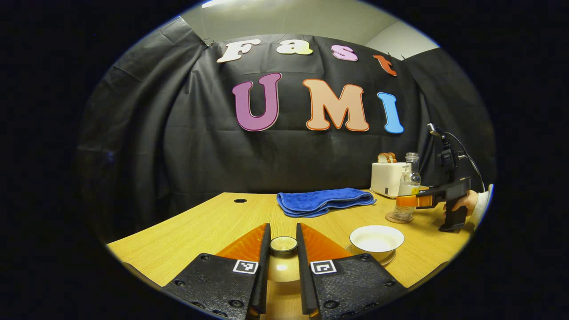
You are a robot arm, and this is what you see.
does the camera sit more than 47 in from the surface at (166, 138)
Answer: no
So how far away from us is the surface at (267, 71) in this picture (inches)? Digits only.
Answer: 25.5
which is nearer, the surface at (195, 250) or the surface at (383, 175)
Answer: surface at (195, 250)
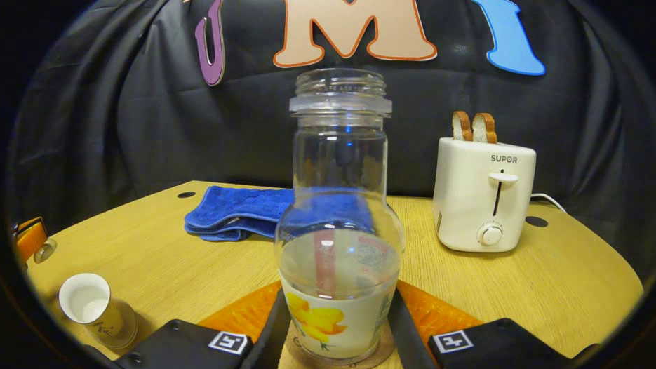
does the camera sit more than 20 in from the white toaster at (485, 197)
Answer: no
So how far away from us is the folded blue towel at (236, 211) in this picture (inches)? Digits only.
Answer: 11.8
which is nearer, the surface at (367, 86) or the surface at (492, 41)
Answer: surface at (367, 86)
